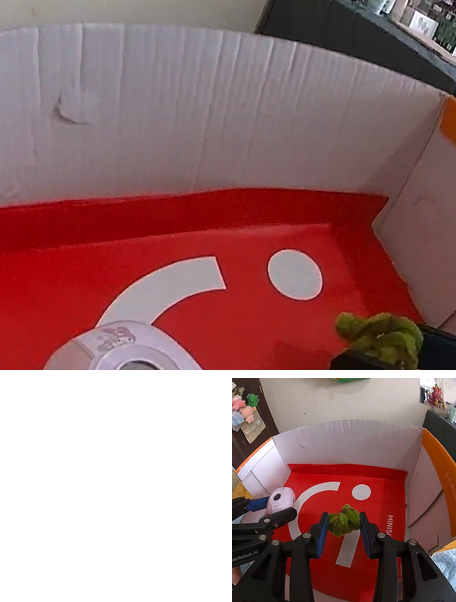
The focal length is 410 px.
Does the gap between the lens and the scrunchie seen at (381, 340) exceed 20 centimetres?
No
Could you check which is nearer to the camera, the open cardboard box seen at (67, 118) or the spot at (342, 262)?
The open cardboard box seen at (67, 118)
depth of the spot at (243, 244)
Answer in centimetres.
Around 21.8 centimetres
Depth ordering question: the spot at (55, 52) in front of the spot at (224, 336) relative to the camera?
Yes
Need the closer of the spot at (77, 218) and the spot at (95, 15) to the camera.
The spot at (77, 218)
